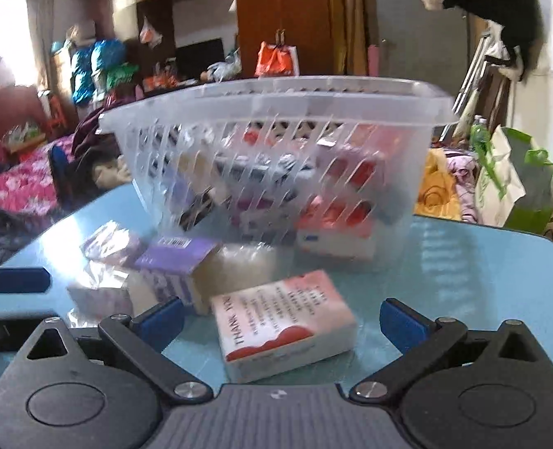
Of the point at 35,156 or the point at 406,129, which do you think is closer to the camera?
the point at 406,129

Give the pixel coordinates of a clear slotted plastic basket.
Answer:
(279, 94)

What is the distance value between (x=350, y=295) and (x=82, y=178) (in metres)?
1.009

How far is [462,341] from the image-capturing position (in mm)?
72

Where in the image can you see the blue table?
(472, 282)

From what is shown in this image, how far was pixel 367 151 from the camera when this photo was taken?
0.168 m

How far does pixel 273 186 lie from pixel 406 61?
8.394 feet

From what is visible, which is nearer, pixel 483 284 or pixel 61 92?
pixel 483 284

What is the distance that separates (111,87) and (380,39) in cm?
253.5

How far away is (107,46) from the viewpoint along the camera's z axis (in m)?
2.415

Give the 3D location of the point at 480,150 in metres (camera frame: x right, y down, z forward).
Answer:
(0.456, -0.169, 0.565)

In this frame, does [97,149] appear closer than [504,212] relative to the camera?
No

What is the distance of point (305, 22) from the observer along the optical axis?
198.5 cm

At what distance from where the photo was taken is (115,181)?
908mm

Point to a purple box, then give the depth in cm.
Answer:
[180, 255], 19.5 cm

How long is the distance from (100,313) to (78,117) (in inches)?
141.80

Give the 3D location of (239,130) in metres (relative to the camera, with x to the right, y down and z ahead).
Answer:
(-0.024, -0.060, 0.188)

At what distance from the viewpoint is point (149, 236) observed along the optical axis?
0.973 ft

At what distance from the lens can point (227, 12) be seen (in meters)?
2.521

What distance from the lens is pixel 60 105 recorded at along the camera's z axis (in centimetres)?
275.9
